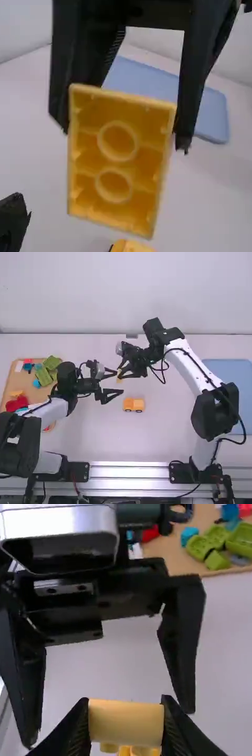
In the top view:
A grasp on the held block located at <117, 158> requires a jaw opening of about 3.3 centimetres.
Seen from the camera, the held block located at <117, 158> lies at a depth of 7.9 centimetres.
